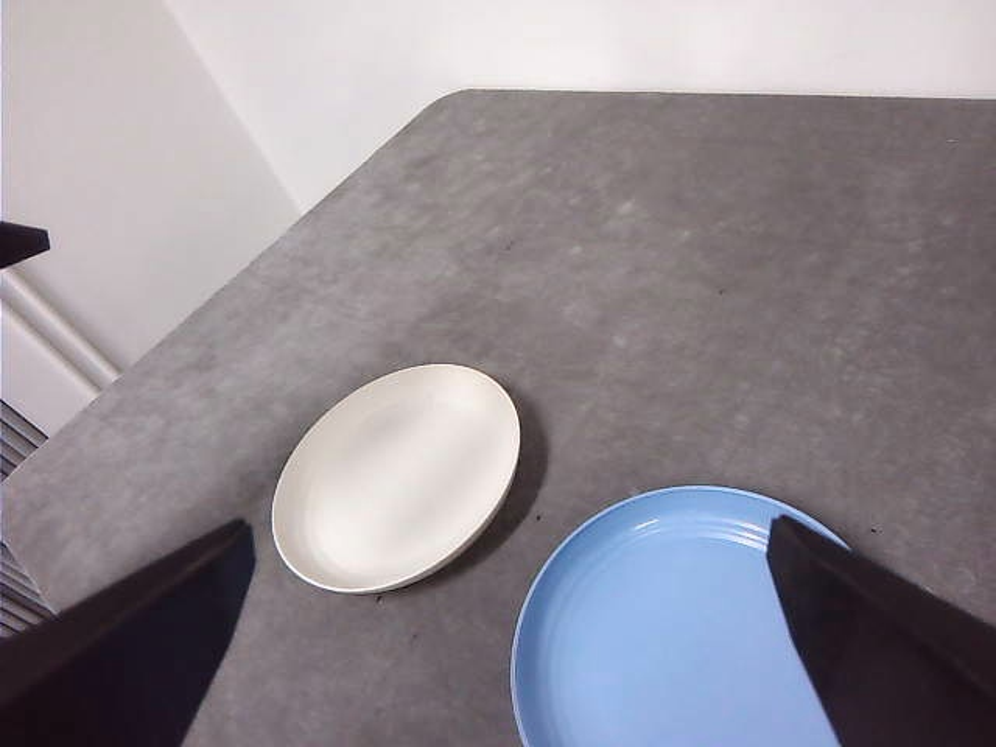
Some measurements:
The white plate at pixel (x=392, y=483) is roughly 7.9 inches across.
